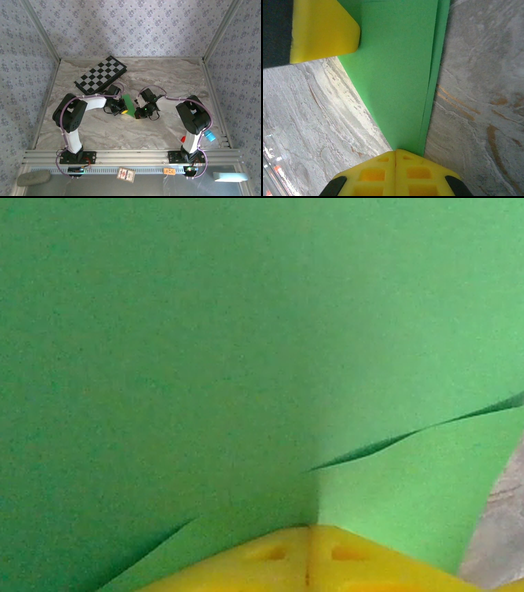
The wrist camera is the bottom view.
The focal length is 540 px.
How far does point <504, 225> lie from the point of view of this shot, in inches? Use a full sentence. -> Point <504, 225> sits 3.0 inches from the camera.
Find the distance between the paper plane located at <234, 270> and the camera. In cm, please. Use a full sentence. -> Looking through the camera, the paper plane located at <234, 270> is about 5.7 centimeters away.
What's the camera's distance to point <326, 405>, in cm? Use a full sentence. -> The depth of point <326, 405> is 7.7 centimeters.
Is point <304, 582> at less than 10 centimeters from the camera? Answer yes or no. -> Yes.
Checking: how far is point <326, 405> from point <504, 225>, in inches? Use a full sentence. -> Measured in 3D, the distance from point <326, 405> to point <504, 225> is 1.5 inches.
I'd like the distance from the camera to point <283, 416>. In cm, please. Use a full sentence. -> The z-distance from the camera to point <283, 416> is 7.4 centimeters.
